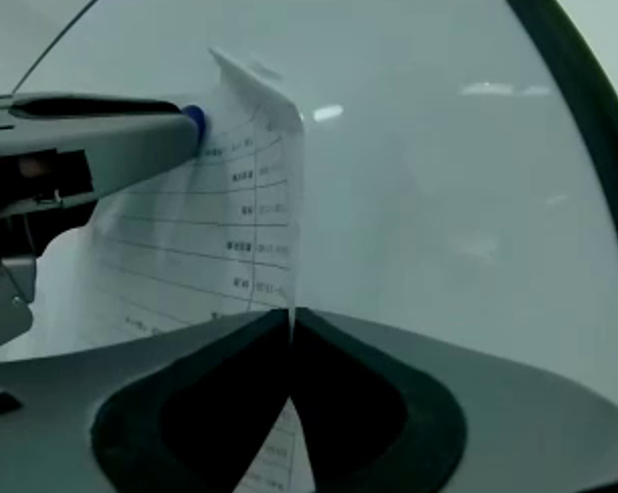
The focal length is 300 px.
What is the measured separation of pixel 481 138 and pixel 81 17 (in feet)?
2.21

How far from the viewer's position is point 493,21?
0.326 ft

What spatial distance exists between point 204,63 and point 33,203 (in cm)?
14.1

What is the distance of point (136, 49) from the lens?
22.6 cm

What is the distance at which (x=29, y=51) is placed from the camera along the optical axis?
6.365 feet

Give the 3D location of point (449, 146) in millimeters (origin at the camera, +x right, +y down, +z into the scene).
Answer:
(54, -36, 107)

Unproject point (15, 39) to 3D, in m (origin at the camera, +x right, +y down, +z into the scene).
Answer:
(-2.956, -1.837, 1.773)

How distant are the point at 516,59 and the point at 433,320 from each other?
0.11 m

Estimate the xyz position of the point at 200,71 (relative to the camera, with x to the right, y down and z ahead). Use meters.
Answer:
(-0.073, -0.115, 0.174)

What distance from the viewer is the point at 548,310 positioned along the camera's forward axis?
0.291 ft

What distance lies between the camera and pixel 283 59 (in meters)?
0.14

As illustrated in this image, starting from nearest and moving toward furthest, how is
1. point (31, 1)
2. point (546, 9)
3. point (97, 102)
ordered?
point (546, 9), point (97, 102), point (31, 1)

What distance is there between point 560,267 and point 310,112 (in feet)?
0.39

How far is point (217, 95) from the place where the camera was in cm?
16.2

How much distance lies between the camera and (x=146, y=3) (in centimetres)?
24.5

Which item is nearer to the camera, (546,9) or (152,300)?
(546,9)

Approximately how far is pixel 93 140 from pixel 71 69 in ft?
1.27

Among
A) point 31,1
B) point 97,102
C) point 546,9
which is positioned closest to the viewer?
point 546,9

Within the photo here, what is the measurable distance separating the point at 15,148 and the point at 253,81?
115mm

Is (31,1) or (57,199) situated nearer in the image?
(57,199)

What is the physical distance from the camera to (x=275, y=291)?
13.9cm

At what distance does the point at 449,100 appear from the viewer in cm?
10.7

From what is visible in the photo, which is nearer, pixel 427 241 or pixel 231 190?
pixel 427 241
